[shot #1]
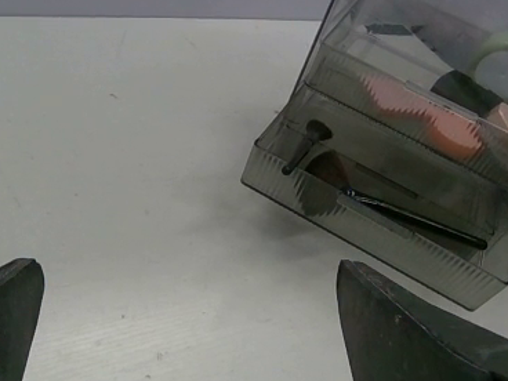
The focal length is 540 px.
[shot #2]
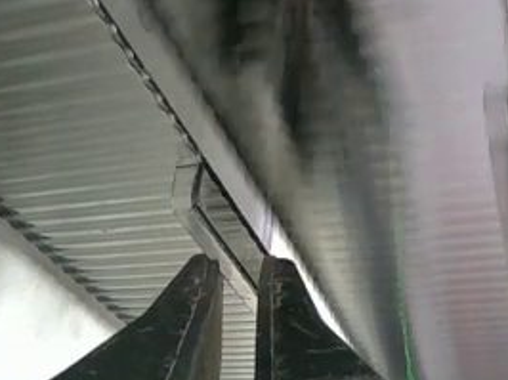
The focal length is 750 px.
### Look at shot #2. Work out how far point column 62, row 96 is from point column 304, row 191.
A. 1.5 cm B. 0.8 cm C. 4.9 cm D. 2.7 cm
C

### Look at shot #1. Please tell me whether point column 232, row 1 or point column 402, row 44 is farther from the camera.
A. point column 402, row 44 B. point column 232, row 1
B

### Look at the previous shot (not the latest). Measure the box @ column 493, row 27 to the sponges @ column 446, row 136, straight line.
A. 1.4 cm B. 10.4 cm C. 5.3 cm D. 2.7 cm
B

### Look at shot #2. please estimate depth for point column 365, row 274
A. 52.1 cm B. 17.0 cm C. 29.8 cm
B

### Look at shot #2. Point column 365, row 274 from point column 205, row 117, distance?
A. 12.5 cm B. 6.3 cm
B

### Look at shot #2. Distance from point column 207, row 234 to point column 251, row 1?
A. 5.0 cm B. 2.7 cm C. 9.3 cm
A

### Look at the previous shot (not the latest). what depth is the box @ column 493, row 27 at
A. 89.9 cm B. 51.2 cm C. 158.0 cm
B

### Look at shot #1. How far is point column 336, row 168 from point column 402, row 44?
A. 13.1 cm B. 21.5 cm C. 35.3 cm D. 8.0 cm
A

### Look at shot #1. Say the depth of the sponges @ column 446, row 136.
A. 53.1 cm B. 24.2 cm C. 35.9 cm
A

